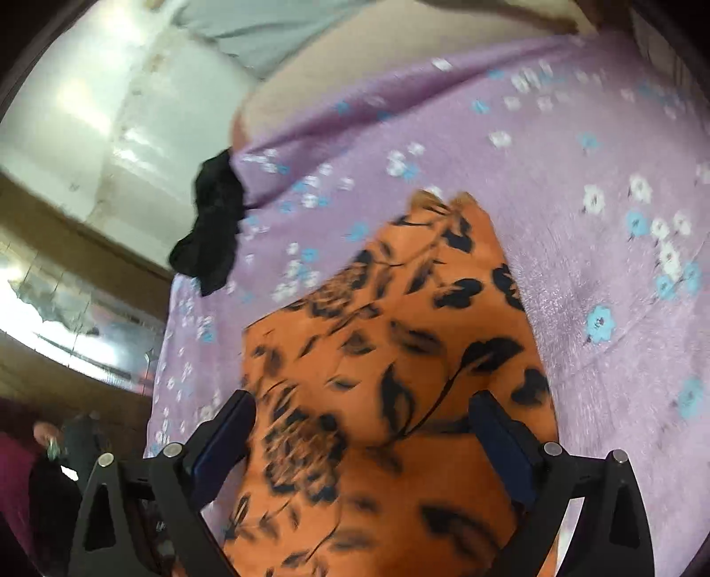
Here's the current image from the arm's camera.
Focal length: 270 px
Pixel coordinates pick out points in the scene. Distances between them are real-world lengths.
What's the distance between the spot at (x=519, y=368) and the spot at (x=342, y=98)? Round it. Say it as you would aloud.
Answer: Fifteen inches.
Which lies at the greater depth: the spot at (x=222, y=445) or the spot at (x=164, y=175)?
Answer: The spot at (x=164, y=175).
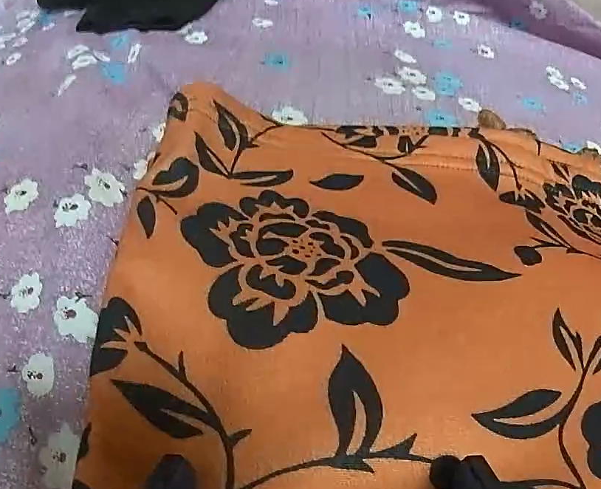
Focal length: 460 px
What's the distance between the spot at (x=205, y=397) and the spot at (x=543, y=479)? Round it. Say it as you would aloud.
Answer: Four inches.
Which lies at the greater depth: the spot at (x=534, y=194) or the spot at (x=557, y=476)?
Answer: The spot at (x=534, y=194).
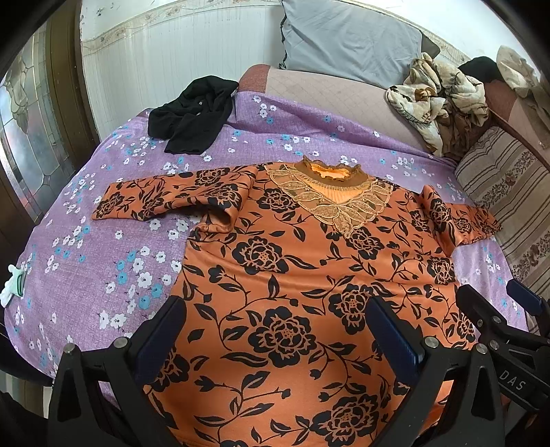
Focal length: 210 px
What's the distance between the spot at (x=290, y=388) and the spot at (x=360, y=406)? Round it. Say it as you would aloud.
Answer: Three inches.
Which lies at the greater depth: the spot at (x=316, y=228) or the spot at (x=244, y=384)?
Answer: The spot at (x=316, y=228).
